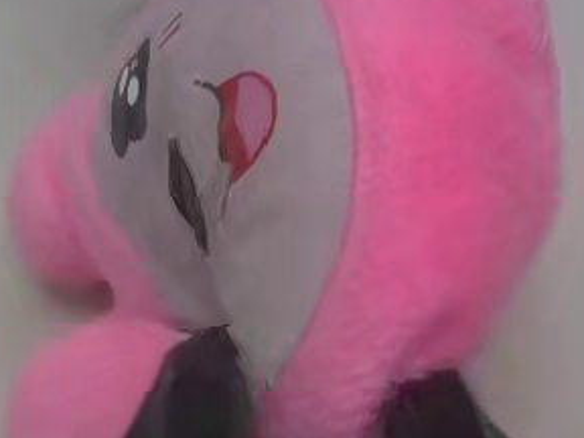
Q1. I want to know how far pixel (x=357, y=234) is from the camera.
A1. 0.076 metres or so.

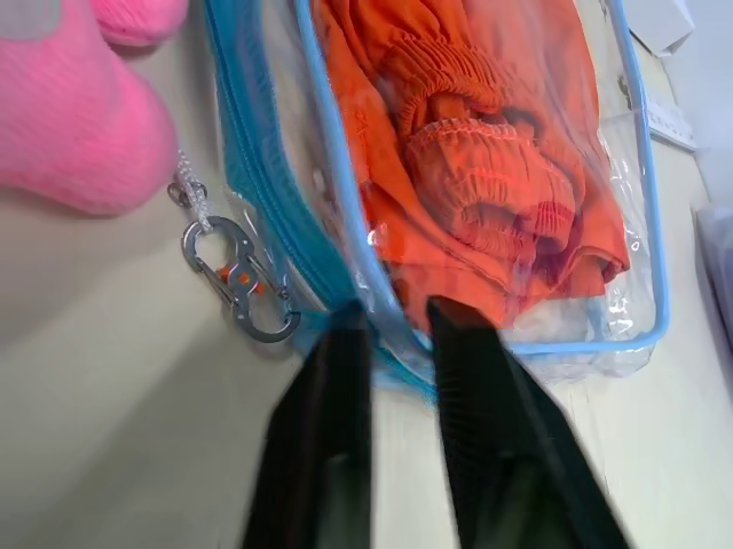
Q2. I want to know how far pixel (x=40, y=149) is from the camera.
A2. 0.078 metres or so.

